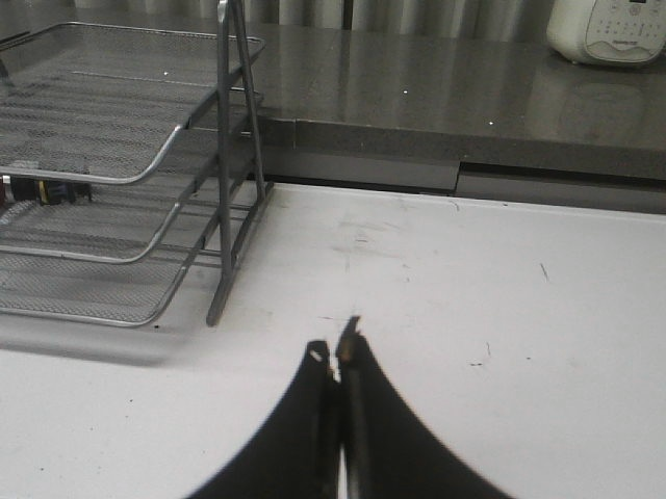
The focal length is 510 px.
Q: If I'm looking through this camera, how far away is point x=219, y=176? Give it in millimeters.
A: 483 mm
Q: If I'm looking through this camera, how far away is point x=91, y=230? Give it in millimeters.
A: 576 mm
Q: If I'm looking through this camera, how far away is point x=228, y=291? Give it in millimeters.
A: 511 mm
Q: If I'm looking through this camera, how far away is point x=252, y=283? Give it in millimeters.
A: 533 mm
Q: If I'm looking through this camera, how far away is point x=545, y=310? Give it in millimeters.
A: 521 mm
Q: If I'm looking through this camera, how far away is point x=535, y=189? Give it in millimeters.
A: 701 mm
